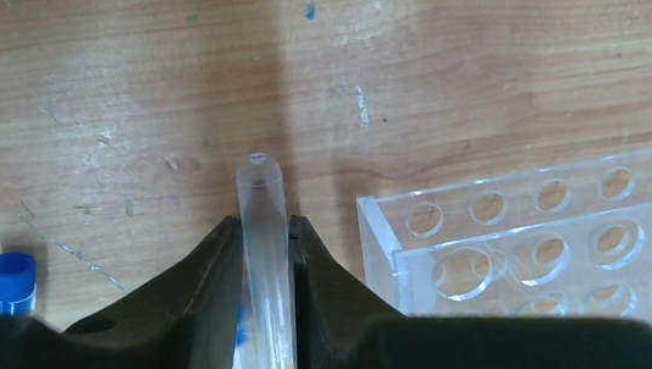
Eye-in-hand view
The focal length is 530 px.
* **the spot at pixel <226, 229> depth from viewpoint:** 5.2 in
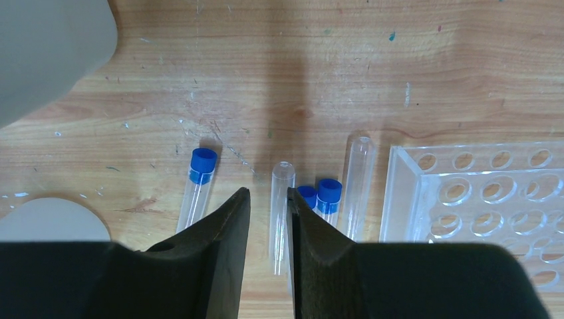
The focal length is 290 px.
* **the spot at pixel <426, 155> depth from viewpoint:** 5.9 in
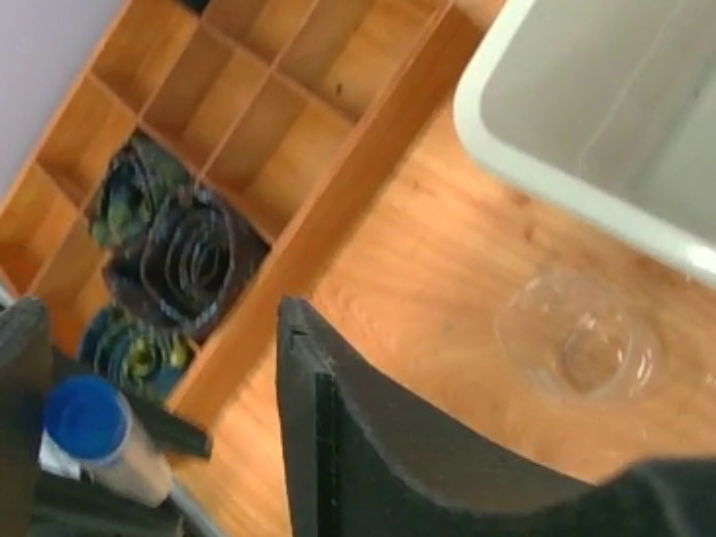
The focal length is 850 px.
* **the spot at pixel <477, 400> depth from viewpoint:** 19.0 in
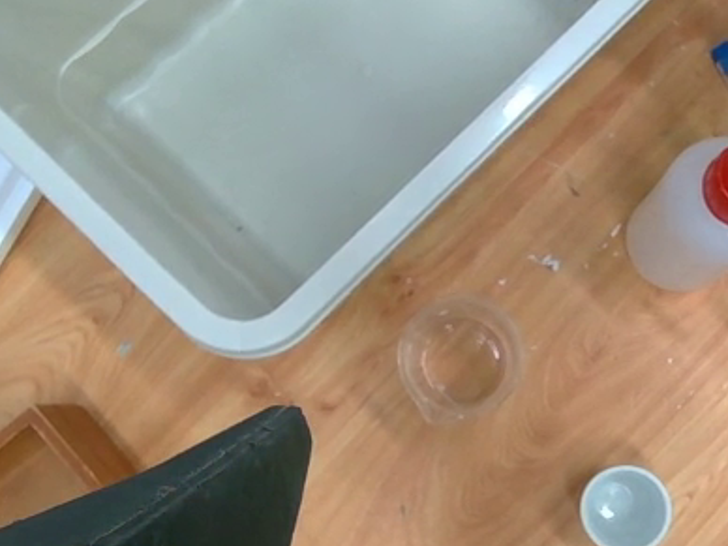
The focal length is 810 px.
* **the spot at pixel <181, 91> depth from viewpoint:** 18.8 in
